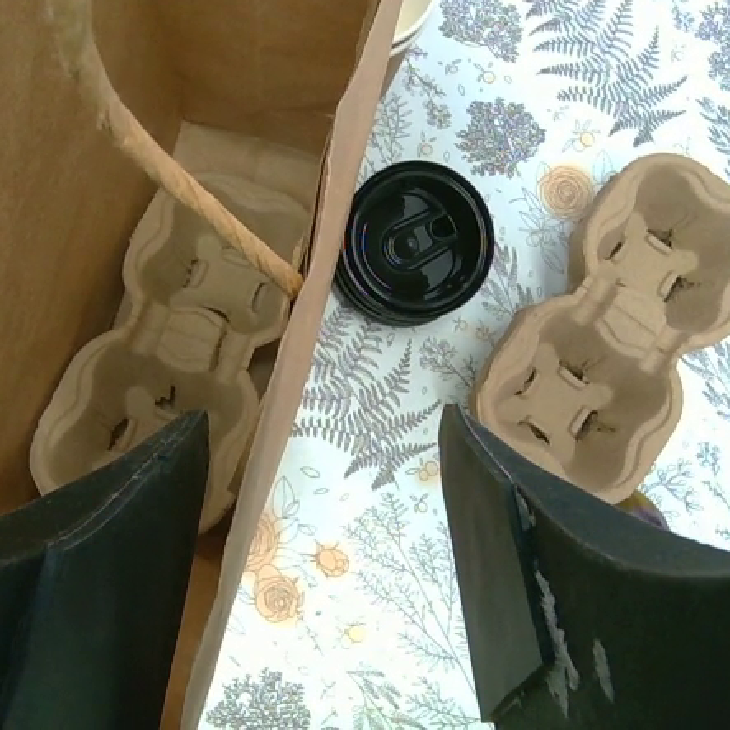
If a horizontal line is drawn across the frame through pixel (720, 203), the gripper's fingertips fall below it.
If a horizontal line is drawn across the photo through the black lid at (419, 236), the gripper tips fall below it.
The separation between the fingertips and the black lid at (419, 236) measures 261mm.
